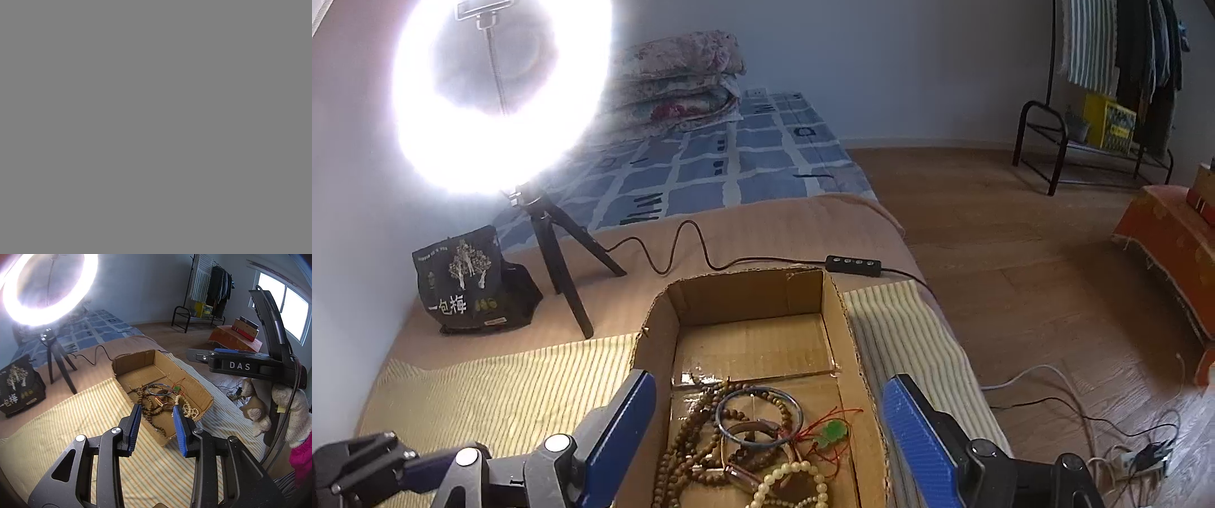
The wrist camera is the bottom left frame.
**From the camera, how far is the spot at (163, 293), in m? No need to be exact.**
Its depth is about 1.62m.

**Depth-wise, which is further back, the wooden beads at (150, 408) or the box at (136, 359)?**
The box is the farther one.

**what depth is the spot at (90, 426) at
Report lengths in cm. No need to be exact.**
Somewhere near 24cm.

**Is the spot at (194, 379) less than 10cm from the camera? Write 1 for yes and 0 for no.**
0

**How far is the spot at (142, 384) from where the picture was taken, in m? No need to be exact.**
It's about 0.35m away.

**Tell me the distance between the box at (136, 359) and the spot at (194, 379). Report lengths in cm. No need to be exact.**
roughly 19cm

